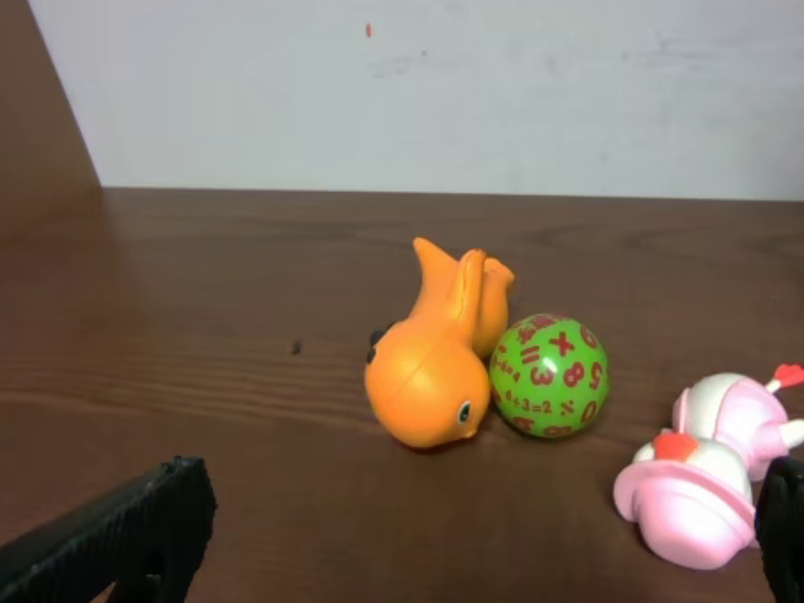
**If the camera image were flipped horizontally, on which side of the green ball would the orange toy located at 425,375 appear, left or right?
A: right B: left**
A: right

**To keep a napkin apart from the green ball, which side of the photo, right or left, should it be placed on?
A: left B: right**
A: left

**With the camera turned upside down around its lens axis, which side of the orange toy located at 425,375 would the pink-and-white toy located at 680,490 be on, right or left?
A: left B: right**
A: left

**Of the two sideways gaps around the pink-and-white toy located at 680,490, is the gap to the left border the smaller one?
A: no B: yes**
A: no

